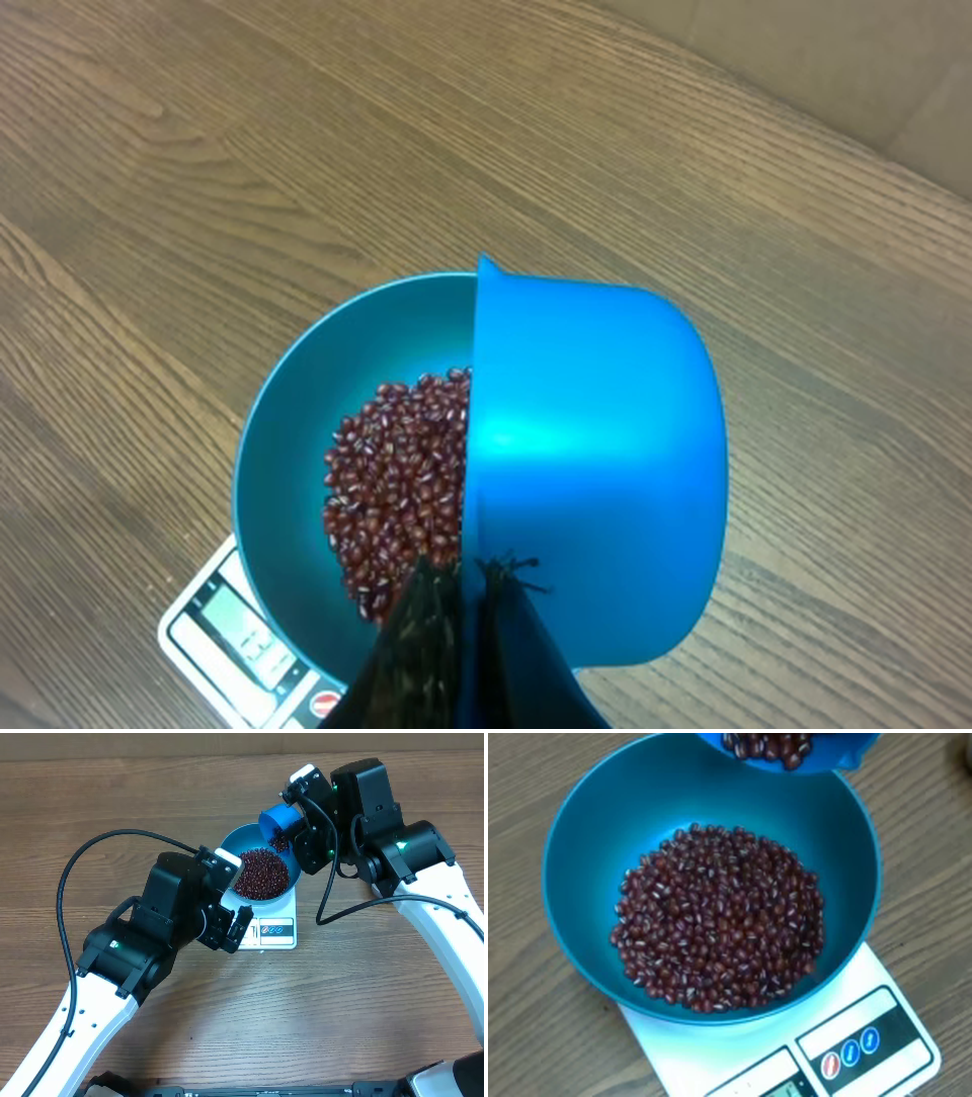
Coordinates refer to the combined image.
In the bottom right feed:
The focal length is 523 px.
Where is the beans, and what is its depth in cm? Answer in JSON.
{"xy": [719, 915], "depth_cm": 30.1}
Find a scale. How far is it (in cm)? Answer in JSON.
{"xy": [876, 1048], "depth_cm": 31.6}
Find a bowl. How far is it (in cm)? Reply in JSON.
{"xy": [579, 831], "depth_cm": 28.2}
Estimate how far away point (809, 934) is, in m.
0.302
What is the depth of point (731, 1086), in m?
0.305
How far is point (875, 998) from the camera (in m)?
0.324
